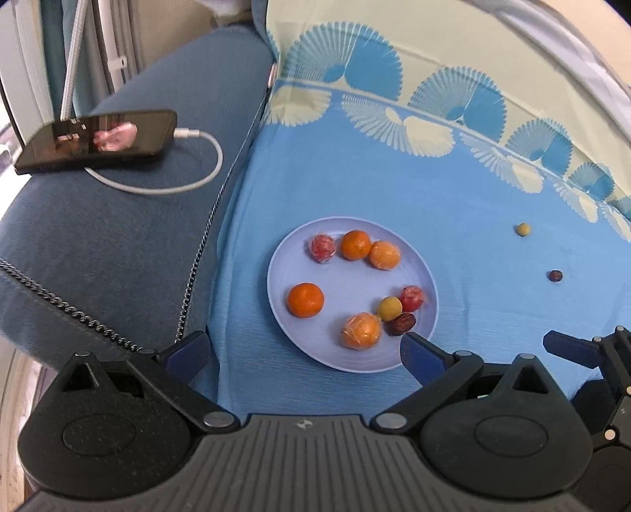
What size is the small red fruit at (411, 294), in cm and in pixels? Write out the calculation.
Physical span ≈ 3.0 cm
Edge pixels: (408, 285), (416, 310)
Apparent span = √((416 - 408)² + (310 - 285)²) = 26 px
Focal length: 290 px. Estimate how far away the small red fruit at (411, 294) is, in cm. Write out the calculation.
Distance from the camera = focal length × physical span / apparent span = 290 × 3.0 / 26 = 33.5 cm
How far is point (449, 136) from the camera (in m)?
0.583
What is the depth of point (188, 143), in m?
0.251
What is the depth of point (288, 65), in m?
0.515
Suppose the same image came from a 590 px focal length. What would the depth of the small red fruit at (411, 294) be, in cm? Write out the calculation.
Distance from the camera = focal length × physical span / apparent span = 590 × 3.0 / 26 = 68.1 cm
